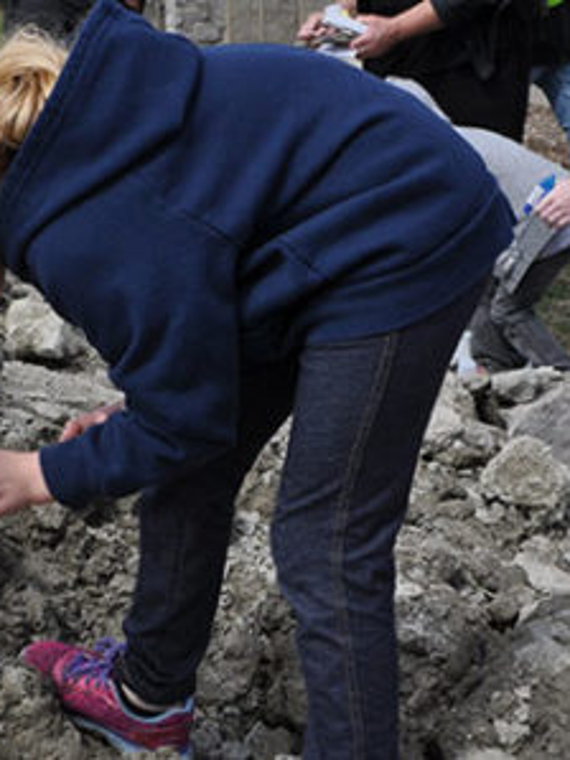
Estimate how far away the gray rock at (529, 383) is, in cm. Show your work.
Opposite edges: (488, 392), (569, 376)
Real span ≈ 24.5 cm
Apparent span = √((569 - 488)² + (392 - 376)²) = 83 px
Focal length ≈ 1480 px
Distance from the camera = focal length × real span / apparent span = 1480 × 24.5 / 83 = 436.9 cm
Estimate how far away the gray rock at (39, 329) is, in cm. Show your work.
Opposite edges: (4, 342), (85, 342)
Real span ≈ 22.3 cm
Apparent span = 85 - 4 = 81 px
Distance from the camera = focal length × real span / apparent span = 1480 × 22.3 / 81 = 407.5 cm
